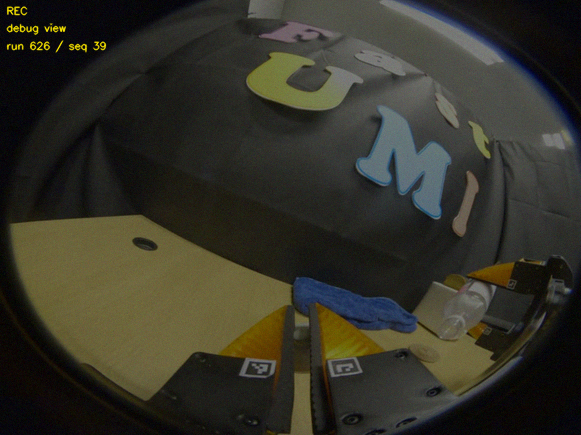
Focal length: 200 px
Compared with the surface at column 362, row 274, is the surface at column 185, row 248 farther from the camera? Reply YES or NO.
NO
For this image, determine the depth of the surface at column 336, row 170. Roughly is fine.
19 inches
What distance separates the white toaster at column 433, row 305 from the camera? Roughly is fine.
17 inches
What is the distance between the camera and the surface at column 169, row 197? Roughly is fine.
17 inches
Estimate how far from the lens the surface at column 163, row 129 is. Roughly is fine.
16 inches
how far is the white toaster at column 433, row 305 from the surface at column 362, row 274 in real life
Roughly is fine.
11 inches
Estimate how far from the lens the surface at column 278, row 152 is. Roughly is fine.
18 inches
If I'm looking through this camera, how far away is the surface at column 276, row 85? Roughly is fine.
17 inches
